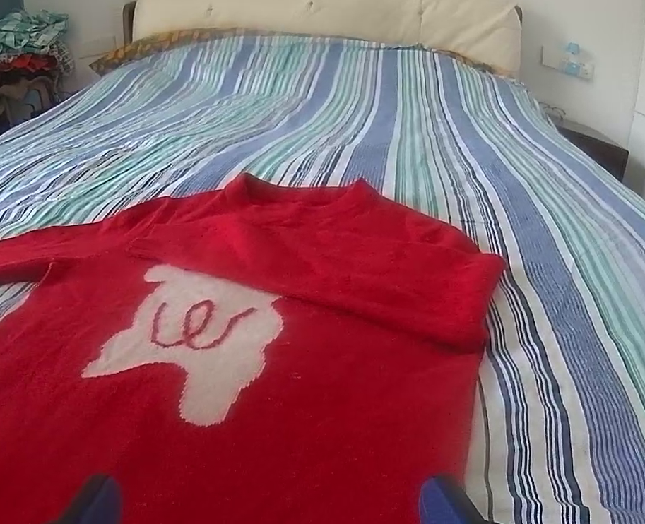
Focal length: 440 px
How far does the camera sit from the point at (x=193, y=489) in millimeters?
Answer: approximately 174 millimeters
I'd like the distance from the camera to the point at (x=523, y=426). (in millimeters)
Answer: approximately 227 millimeters
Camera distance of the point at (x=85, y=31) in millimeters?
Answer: approximately 1909 millimeters
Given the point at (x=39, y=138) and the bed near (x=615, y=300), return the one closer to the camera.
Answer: the bed near (x=615, y=300)
